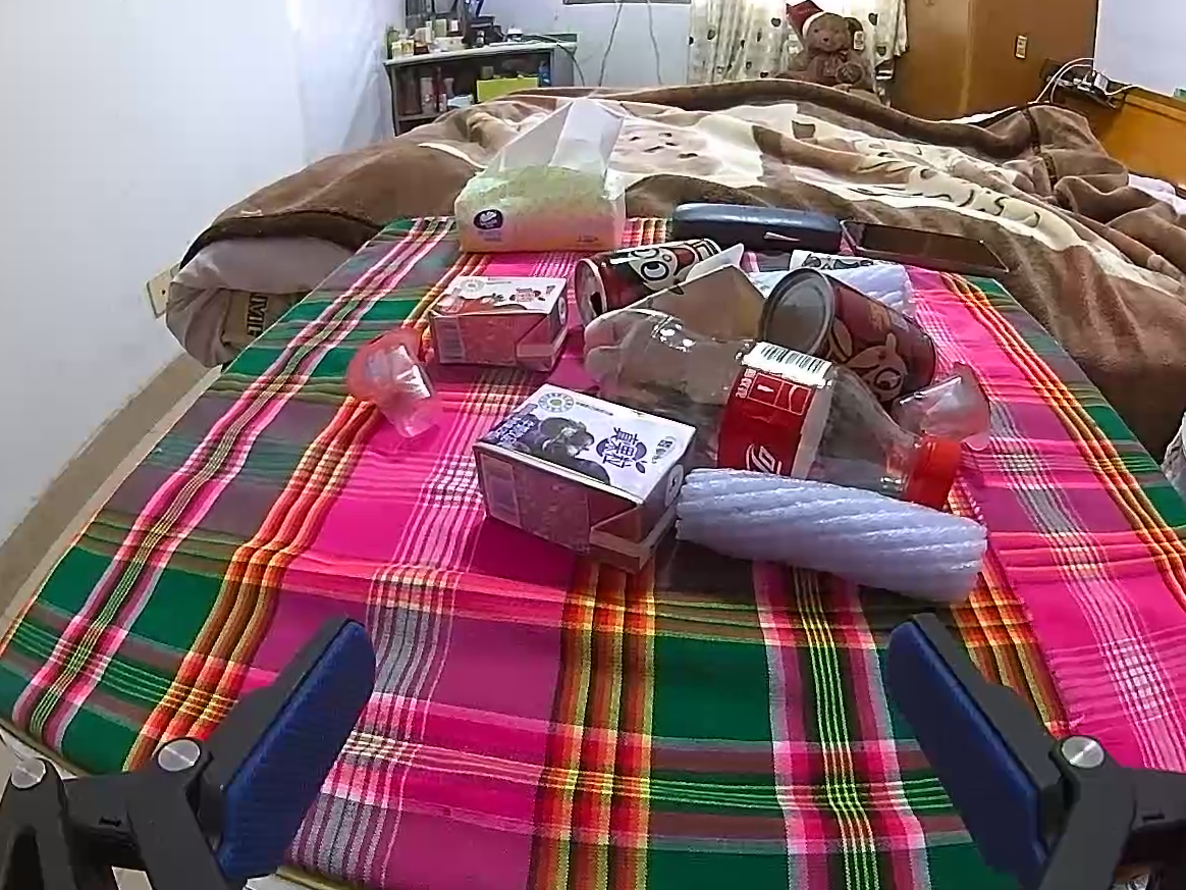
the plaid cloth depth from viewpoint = 188 mm
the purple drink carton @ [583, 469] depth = 218 mm
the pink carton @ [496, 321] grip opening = 75 mm
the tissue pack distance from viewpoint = 475 mm
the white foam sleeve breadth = 32 mm
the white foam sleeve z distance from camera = 208 mm
